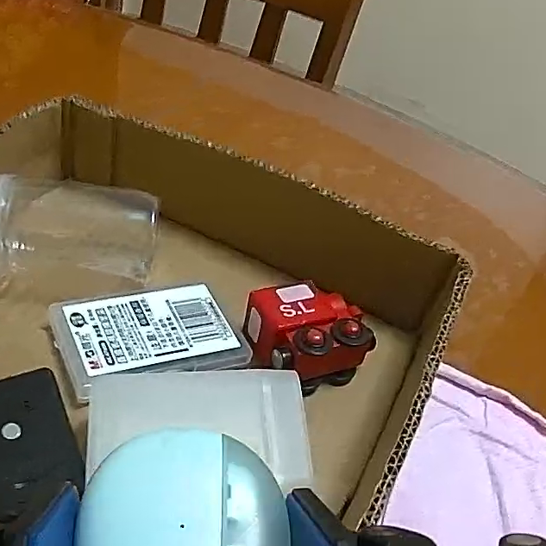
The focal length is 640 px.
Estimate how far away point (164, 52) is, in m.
0.56
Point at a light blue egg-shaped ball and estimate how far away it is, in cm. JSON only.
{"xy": [179, 545], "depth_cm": 12.3}
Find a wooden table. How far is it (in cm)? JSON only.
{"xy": [33, 28], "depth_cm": 57.1}
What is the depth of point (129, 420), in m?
0.24
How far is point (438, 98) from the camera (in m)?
1.87
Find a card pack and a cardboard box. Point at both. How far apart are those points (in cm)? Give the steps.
Card pack: pixel (149, 334), depth ≈ 30.5 cm
Cardboard box: pixel (261, 175), depth ≈ 33.1 cm
Gap across the image ≈ 10.3 cm
Depth gap = 33.1 - 30.5 = 2.6 cm
Total distance = √(gap across the image² + depth gap²) = √(10.3² + 2.6²) = 10.6 cm
